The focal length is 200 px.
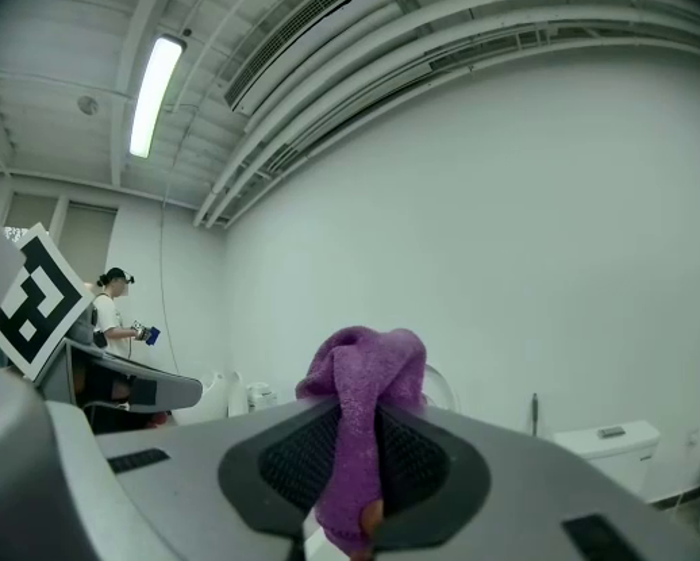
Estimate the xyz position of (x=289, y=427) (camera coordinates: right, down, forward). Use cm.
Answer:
(-2.3, 5.6, 6.5)

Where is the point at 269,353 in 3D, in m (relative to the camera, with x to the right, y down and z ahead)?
(-0.744, 0.664, 1.748)

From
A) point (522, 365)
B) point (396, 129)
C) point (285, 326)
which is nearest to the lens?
point (522, 365)

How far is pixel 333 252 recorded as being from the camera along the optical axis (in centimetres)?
142.4

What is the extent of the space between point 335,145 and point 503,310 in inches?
67.64

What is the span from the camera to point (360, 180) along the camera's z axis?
4.501ft

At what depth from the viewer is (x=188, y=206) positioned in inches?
89.86

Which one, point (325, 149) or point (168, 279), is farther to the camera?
point (168, 279)

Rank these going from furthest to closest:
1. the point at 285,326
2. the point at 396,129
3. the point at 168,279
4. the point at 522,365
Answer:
the point at 168,279, the point at 285,326, the point at 396,129, the point at 522,365

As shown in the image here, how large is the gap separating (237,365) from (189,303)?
101.2 cm

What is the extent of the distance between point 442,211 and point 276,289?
146.8cm

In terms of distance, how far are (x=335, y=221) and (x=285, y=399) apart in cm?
150.9

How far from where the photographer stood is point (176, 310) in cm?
209.0

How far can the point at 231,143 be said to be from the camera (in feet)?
5.664

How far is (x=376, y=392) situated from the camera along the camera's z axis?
0.094 meters

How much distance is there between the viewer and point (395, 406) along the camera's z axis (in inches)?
3.59

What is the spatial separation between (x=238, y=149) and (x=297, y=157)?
54.3 centimetres

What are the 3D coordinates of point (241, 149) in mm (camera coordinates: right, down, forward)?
(-939, -1144, 1512)

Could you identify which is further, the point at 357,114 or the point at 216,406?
the point at 216,406

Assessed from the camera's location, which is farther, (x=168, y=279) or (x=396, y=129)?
(x=168, y=279)

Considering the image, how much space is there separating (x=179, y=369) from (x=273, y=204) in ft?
7.304

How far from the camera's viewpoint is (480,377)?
2.513ft

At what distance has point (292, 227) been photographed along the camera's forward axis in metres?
1.764
